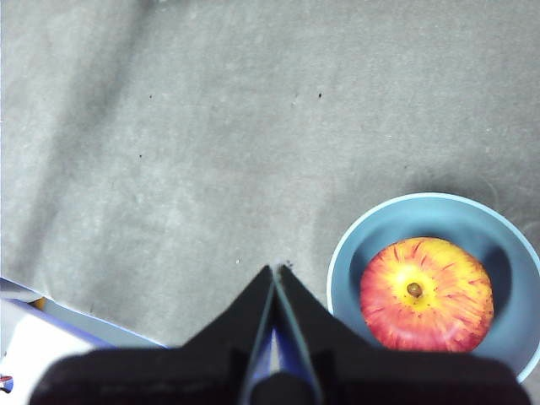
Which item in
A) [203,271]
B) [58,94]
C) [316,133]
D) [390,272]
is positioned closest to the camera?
[390,272]

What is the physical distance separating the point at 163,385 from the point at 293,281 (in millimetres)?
65

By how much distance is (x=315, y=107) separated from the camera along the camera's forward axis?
1.135ft

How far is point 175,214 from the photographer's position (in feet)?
1.296

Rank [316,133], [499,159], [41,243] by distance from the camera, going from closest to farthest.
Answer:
[499,159] < [316,133] < [41,243]

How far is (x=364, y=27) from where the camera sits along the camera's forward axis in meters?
0.340

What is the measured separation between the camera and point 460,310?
0.675ft

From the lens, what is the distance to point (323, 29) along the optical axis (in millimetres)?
360

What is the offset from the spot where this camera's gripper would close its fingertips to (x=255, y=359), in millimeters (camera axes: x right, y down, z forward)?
(-5, 9, -50)

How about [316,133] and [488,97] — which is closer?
[488,97]

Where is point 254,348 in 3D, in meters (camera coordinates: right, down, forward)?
(-0.005, 0.031, 0.081)

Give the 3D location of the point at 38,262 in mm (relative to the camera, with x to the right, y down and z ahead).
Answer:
(-301, 78, 482)

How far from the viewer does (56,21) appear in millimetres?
587

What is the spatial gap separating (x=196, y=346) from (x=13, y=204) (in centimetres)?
57.8

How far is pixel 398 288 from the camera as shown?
8.84 inches

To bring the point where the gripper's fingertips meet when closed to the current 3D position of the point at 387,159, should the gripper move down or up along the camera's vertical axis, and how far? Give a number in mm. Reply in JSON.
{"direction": "up", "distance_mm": 60}

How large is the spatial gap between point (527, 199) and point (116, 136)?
16.77 inches

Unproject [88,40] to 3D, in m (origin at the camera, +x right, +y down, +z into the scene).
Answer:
(-0.264, -0.225, 0.535)

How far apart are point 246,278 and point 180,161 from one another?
0.497 ft

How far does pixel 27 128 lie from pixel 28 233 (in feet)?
0.535

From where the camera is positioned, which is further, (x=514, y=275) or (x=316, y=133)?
(x=316, y=133)

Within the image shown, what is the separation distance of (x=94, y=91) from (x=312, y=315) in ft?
1.670

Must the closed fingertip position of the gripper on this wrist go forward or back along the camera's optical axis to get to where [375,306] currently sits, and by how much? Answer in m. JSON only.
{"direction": "forward", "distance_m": 0.095}

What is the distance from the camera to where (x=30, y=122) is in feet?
1.832

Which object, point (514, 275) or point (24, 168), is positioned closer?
point (514, 275)

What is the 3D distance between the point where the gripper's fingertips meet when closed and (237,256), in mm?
222

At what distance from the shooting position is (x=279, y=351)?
11.3cm
